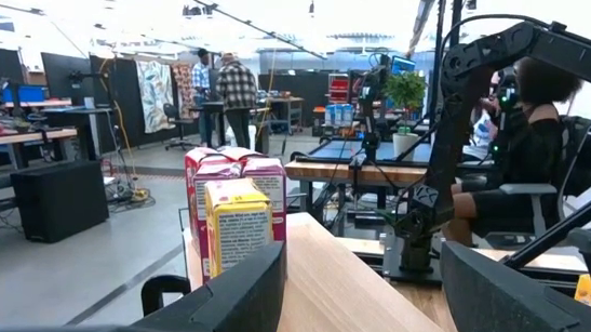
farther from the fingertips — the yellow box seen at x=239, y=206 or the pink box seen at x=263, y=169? pink box
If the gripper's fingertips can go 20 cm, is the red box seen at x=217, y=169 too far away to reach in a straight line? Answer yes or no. Yes
